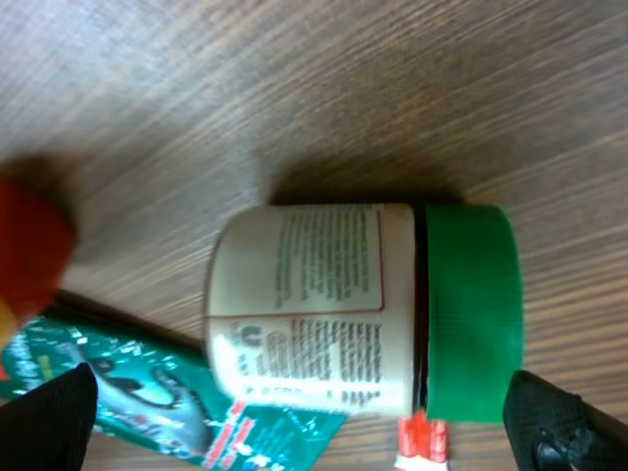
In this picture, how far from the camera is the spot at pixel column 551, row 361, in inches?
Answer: Somewhere near 7.6in.
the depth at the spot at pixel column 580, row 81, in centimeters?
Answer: 12.0cm, roughly.
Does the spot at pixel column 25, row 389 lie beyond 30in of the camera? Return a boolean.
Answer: False
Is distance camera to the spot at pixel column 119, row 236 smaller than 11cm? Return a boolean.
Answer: False
